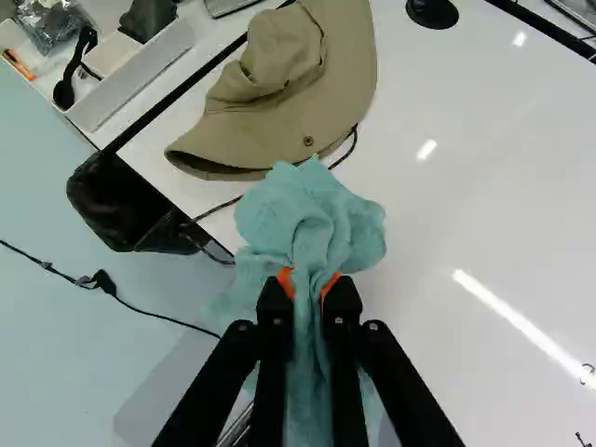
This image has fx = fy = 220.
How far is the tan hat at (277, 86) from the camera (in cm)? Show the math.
Actual size ≈ 14.8 cm
Endpoints: (236, 59), (348, 133)
Size in pixels = √((348 − 236)² + (133 − 59)²) = 134 px
Depth = focal length × actual size ÷ size in pixels = 220 × 14.8 ÷ 134 = 24.3 cm
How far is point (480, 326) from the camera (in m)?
0.233
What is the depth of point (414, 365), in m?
0.223
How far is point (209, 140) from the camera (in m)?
0.241
